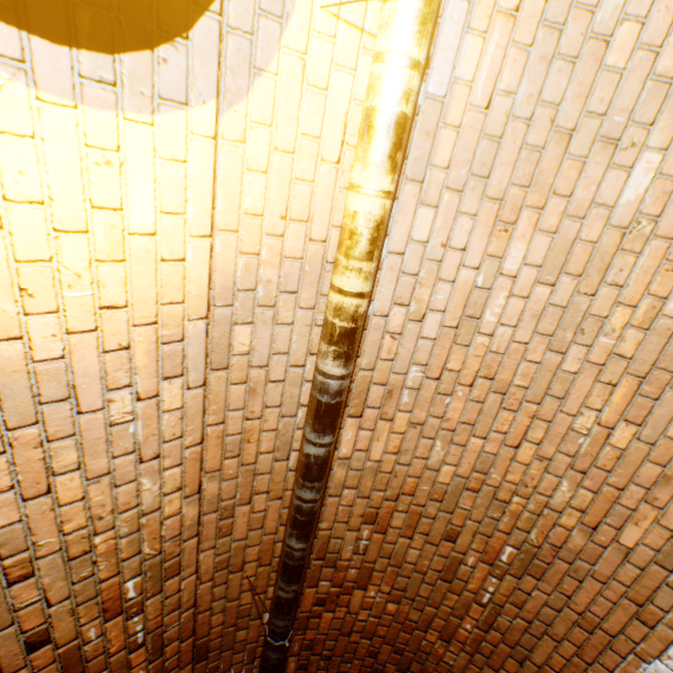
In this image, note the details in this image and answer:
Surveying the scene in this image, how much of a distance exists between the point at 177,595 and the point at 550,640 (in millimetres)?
2400

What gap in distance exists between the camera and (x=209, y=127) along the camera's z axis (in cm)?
122

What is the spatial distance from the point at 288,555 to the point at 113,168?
1792 millimetres

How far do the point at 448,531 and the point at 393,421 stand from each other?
0.97m

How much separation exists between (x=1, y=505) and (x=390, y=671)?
3.39 metres

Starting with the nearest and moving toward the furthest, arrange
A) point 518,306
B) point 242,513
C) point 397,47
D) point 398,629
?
point 397,47 → point 518,306 → point 242,513 → point 398,629

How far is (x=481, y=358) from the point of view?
197 centimetres

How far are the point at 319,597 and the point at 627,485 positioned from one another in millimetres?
2252

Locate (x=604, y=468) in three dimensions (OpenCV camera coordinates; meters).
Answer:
(1.46, 0.72, 1.97)

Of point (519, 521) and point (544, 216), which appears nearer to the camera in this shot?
point (544, 216)

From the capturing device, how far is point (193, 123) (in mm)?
1186

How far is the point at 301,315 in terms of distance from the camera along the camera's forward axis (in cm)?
179

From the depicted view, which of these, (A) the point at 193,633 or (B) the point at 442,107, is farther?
(A) the point at 193,633

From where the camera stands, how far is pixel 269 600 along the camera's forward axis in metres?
2.74

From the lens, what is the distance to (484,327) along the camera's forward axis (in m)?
1.91

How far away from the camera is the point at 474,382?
203 centimetres

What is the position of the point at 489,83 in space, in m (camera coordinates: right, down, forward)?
(0.61, -0.99, 1.48)

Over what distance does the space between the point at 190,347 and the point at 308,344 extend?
57 centimetres

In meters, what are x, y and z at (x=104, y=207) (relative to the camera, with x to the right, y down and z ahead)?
(-0.67, -0.37, 1.14)

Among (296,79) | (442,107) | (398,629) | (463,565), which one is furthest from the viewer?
(398,629)

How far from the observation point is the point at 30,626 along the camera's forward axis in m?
1.60

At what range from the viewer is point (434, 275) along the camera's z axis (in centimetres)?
181

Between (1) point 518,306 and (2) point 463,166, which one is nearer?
(2) point 463,166
